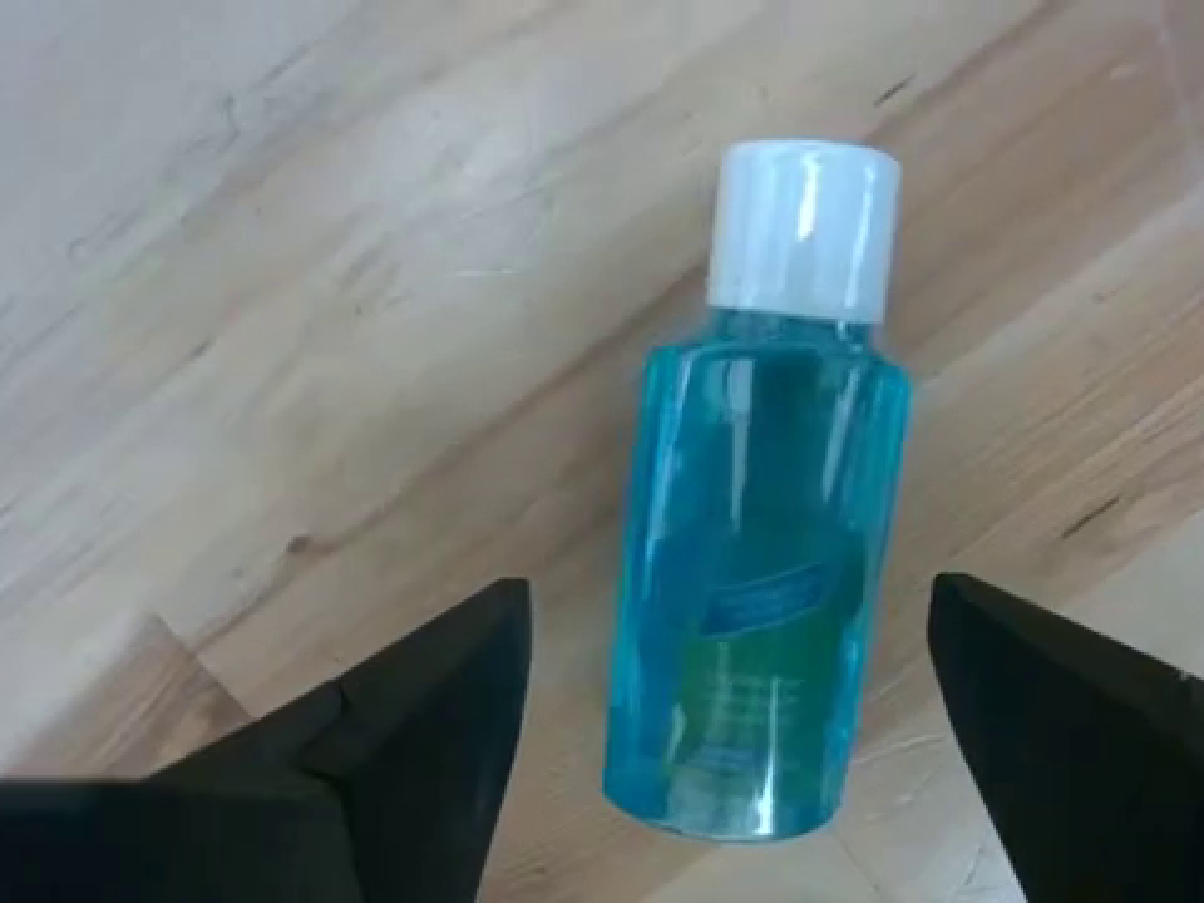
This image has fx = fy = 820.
Looking at this picture, how long is the blue bottle in centimetres? Number only. 8.8
Judging by the image, how wide do you think the blue bottle is in centimetres? Number only. 3.4
Guess how far the blue bottle is from the lens. Report lengths in centimetres. Number only. 9.9
